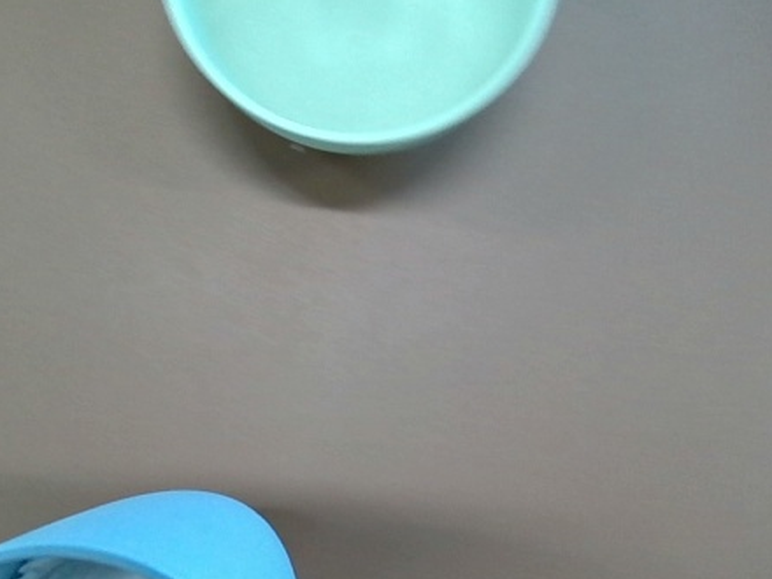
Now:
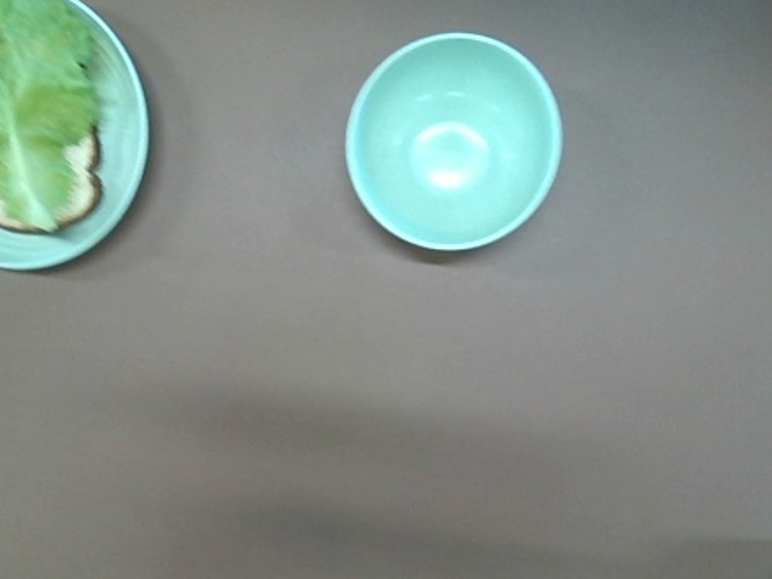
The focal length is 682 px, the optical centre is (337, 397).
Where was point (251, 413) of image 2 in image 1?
out of view
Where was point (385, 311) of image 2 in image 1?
[250, 292]
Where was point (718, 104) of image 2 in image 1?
out of view
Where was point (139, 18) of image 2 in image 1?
out of view
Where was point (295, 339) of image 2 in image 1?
[84, 345]
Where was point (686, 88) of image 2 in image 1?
out of view
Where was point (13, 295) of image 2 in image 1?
out of view
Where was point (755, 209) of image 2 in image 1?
out of view
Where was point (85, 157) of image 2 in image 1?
out of view
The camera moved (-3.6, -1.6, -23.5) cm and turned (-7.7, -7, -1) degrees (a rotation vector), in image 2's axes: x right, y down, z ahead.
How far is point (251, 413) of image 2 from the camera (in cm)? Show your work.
In image 1: out of view, so can't triangulate
Depth by eye ≈ 52.4 cm
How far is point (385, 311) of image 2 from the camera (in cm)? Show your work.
In image 1: (250, 292)
Lens distortion: small
Without the rotation = (250, 292) rotated by (7.7, 7, 1) degrees = (335, 196)
Parallax in y = 196 − 311 = -115 px
Pixels from centre = 196 − 397 = -201 px
Depth = (focal length × move down − pixels from centre × move ahead) / parallax = (682 × (-1.6) − (-201) × (-23.5)) / (-115) = (-1091.2 − 4723.5) / (-115) = -5814.7 / (-115) = 50.6 cm
